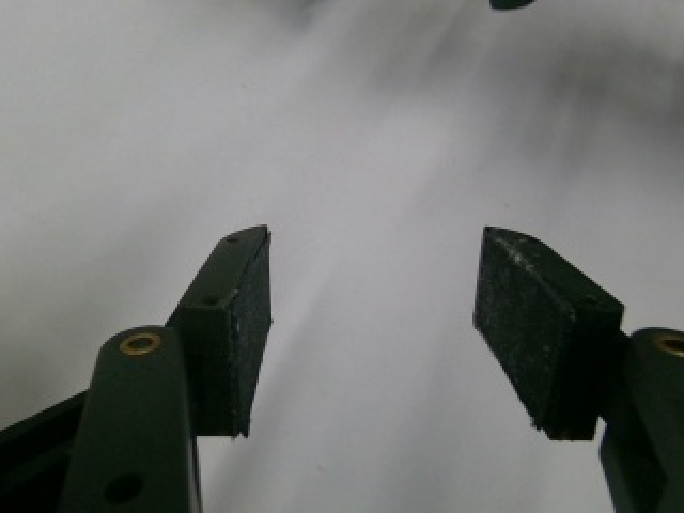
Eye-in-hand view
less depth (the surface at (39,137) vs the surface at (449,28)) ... surface at (39,137)
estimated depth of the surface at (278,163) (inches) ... 8.0
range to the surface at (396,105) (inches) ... 9.3
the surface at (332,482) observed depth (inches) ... 6.1
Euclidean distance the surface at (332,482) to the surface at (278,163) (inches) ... 5.1
